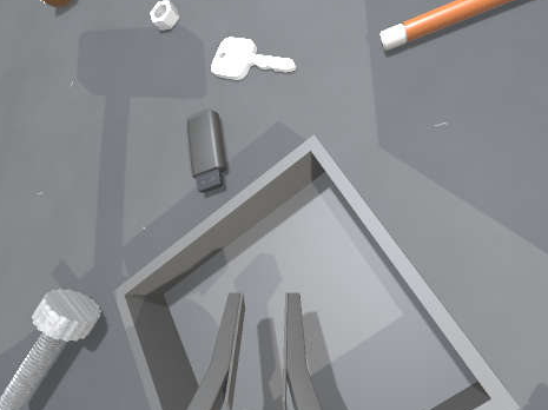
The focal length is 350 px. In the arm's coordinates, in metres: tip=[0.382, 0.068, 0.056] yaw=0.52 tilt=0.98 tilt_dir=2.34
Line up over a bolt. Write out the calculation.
Bolt: pixel (58, 323)
Going straight down, the gripper lands at: (285, 298)
Gap right in the picture ~ -0.113 m
Gap up in the picture ~ -0.012 m
Picture right, in the arm's axes = (cos(yaw), sin(yaw)) = (cos(0.52), sin(0.52)) = (0.868, 0.497)
Picture up, in the arm's axes = (-sin(yaw), cos(yaw)) = (-0.497, 0.868)
Move = gap right * picture right + gap up * picture up = -0.113 * (0.868, 0.497) + (-0.012) * (-0.497, 0.868) = (-0.092, -0.067) m
Goal = tip + move = (0.382, 0.068) + (-0.092, -0.067) = (0.290, 0.001) m
Distance to move = sqrt((-0.092)**2 + (-0.067)**2) = 0.114 m
Lined up before moving (within 0.02 m)? 0.114 >= 0.02, so no
